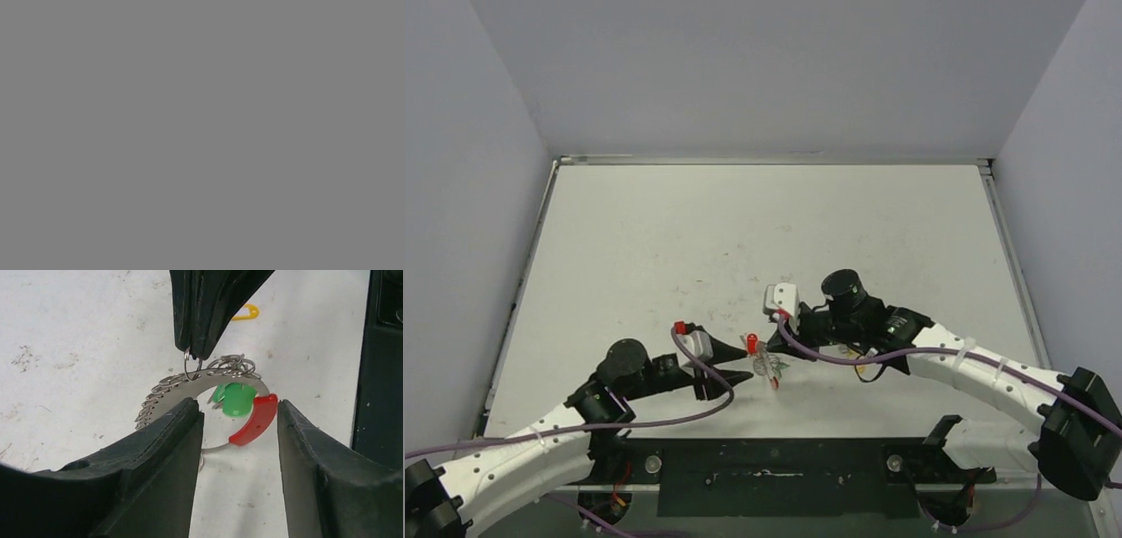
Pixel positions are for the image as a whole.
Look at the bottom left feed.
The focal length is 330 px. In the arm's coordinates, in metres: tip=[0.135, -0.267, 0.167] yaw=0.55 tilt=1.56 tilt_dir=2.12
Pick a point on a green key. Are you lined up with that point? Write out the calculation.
Green key: pixel (235, 398)
Where the gripper would land, going straight down: (232, 504)
Offset right in the image ≈ -0.001 m
Offset up in the image ≈ 0.029 m
Image right, in the arm's axes = (cos(yaw), sin(yaw)) = (cos(0.55), sin(0.55)) = (0.853, 0.523)
Image up, in the arm's axes = (-sin(yaw), cos(yaw)) = (-0.523, 0.853)
Move = offset right · image right + offset up · image up = -0.001 · (0.853, 0.523) + 0.029 · (-0.523, 0.853) = (-0.016, 0.024) m
New position = tip + move = (0.135, -0.267) + (-0.016, 0.024) = (0.119, -0.243) m
Length of the move = √((-0.016)² + 0.024²) = 0.029 m
Lined up (within 0.02 m)? 0.029 ≥ 0.02, so no
